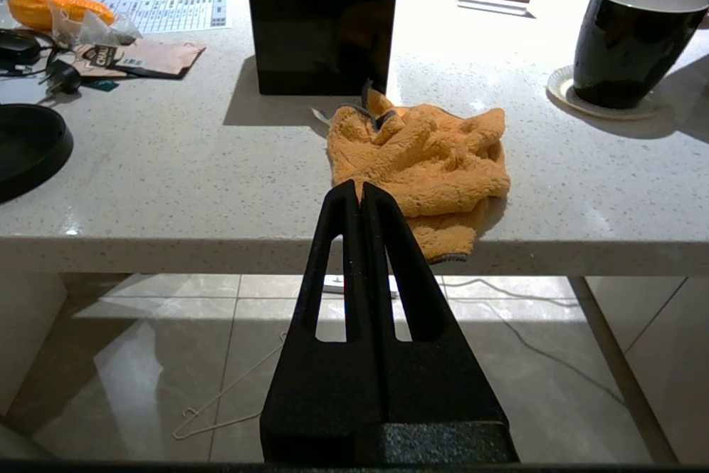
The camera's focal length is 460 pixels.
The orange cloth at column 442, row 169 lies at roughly 362 millimeters from the camera.
